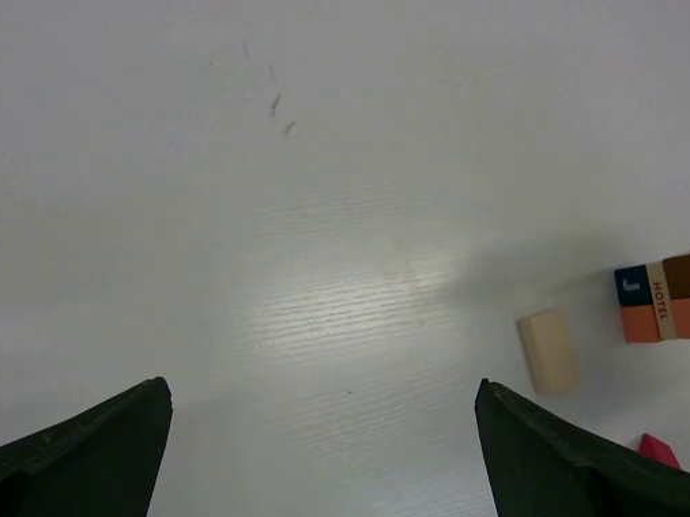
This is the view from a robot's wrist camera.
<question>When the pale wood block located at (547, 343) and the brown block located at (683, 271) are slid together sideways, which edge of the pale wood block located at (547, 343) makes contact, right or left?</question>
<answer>right</answer>
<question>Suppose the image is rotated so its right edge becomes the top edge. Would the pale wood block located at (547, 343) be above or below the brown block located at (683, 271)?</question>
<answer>below</answer>
